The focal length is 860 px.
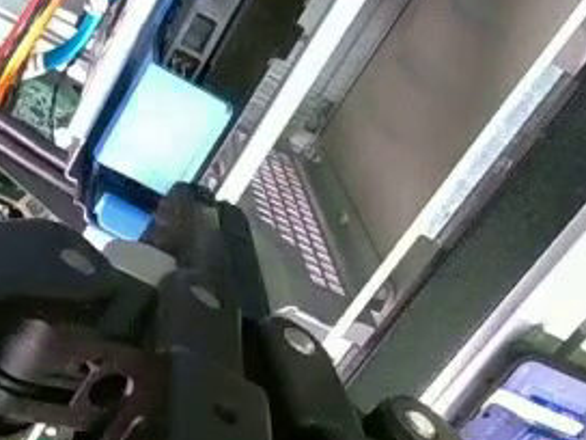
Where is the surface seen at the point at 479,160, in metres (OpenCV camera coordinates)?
(0.040, -0.012, 0.197)

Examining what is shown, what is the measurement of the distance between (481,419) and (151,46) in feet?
0.993

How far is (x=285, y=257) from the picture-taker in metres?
0.243

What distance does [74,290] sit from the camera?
105 mm

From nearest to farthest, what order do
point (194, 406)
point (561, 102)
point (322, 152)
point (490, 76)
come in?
point (194, 406), point (561, 102), point (490, 76), point (322, 152)

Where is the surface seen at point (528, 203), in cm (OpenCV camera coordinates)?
(5.0, -0.3, 19.7)

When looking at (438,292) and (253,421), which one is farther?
(438,292)

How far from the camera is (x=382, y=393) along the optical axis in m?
0.213

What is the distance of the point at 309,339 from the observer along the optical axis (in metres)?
0.132

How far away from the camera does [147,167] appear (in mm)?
196

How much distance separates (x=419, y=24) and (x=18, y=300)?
9.76 inches

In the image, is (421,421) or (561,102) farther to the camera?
(561,102)

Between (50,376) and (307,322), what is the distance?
0.118 metres

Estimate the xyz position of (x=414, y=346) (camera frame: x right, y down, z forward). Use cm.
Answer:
(2.8, 3.0, 20.9)

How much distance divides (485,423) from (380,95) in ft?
0.624

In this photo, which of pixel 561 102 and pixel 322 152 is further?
pixel 322 152

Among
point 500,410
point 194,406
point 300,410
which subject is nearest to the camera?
point 194,406

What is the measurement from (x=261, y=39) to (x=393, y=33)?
15.9 centimetres

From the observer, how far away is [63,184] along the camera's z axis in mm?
266

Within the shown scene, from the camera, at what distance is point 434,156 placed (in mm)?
266

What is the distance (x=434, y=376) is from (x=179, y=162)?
0.080 meters

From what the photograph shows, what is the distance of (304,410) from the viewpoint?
0.110 metres

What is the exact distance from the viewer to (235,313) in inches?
4.82
